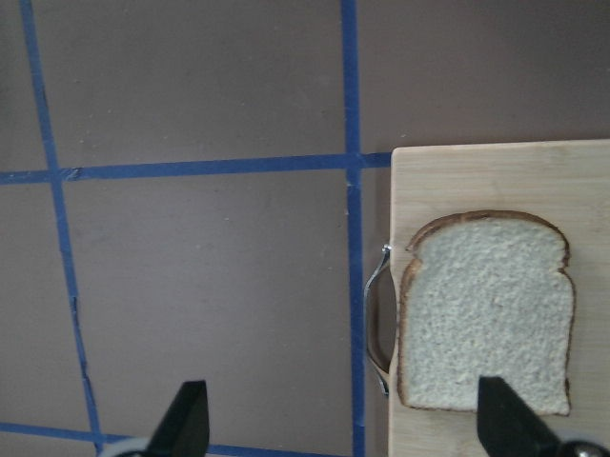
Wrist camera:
Input: Please report the distance between the lens and the spot at pixel [51, 276]. Answer in centimetres.
Output: About 34.2 centimeters.
Input: What's the straight distance from the spot at pixel [118, 385] over to the spot at pixel [518, 300]? Answer in centimetres.
Output: About 29.7 centimeters.
Input: Estimate how far from the lens the spot at pixel [591, 183] is. Answer in centimetres.
Output: About 24.3 centimeters.
Input: The spot at pixel [145, 117] — depth? Answer in centimetres.
Output: About 29.9 centimeters.
Input: For the spot at pixel [118, 385] and the spot at pixel [180, 32], how much farther from the camera is the first? Answer in centimetres.
Output: About 6.6 centimeters.
Input: please estimate depth for the spot at pixel [518, 300]
Answer in centimetres.
Output: About 24.9 centimeters.
Input: camera to the spot at pixel [291, 366] distance pls
Answer in centimetres.
Output: About 31.4 centimeters.
Input: Tell me the distance between the spot at pixel [291, 366] and the spot at pixel [180, 32]. Answer in centimetres.
Output: About 23.5 centimeters.
